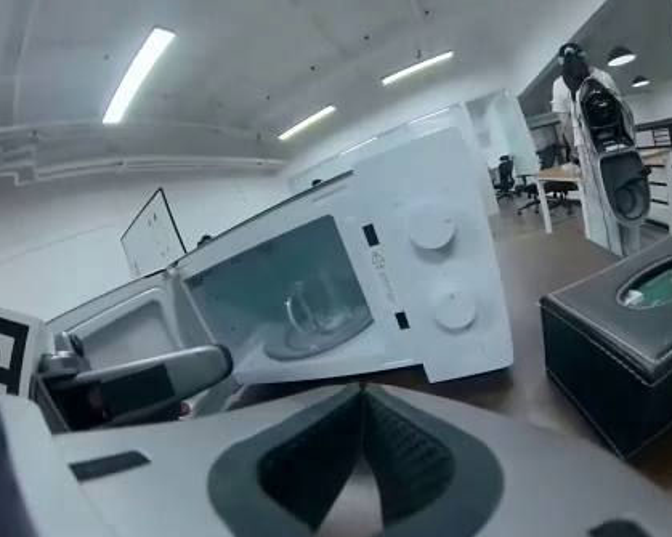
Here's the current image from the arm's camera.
With point <246, 350> as zero, what's the depth of point <358, 85>? (in m) Roughly is fine.

by 3.9 m

What distance is point <279, 125> from the camera at? (in m) Roughly is fine.

Estimated at 5.0 m.

What's the camera's distance to point <417, 324>? (in m) Roughly is fine.

It's 0.2 m away.

Give me the depth of point <491, 117>. (in m) Roughly is fine.

I'd say 3.7 m.

If I'm looking through this camera, how far away is point <435, 367>? (in m) Roughly is fine.

It's about 0.2 m away.

What's the depth to point <241, 111>? (in m) Roughly is fine.

The depth is 4.3 m.

need distance point <241, 111> to point <417, 324>
(in m) Roughly is fine.

5.5 m or so.

